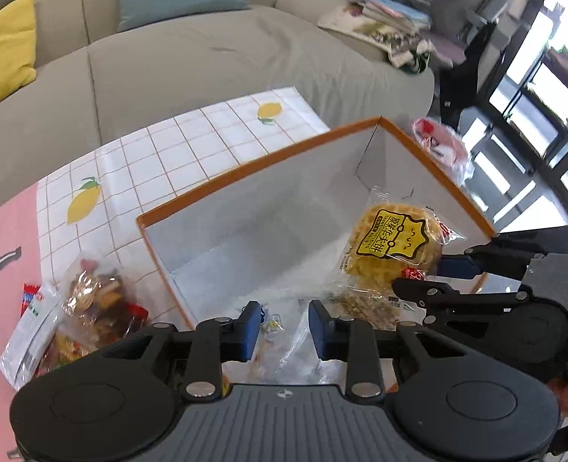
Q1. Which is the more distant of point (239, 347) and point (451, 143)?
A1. From the camera's viewpoint, the farther of point (239, 347) and point (451, 143) is point (451, 143).

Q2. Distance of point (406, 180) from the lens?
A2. Relative to the camera, point (406, 180) sits at a depth of 13 inches.

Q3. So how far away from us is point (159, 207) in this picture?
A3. The depth of point (159, 207) is 8 inches.

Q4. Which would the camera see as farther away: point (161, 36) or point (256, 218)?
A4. Between point (161, 36) and point (256, 218), the greater distance from the camera belongs to point (161, 36).

